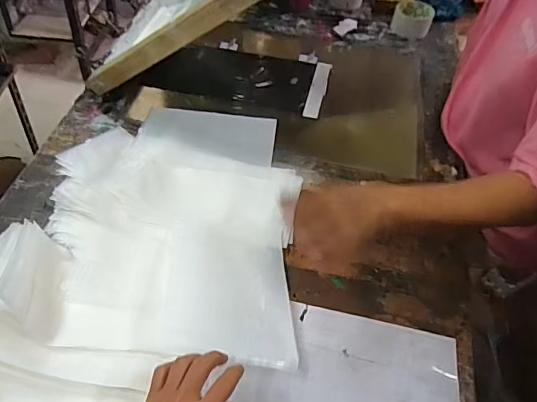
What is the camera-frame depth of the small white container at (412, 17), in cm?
112.6
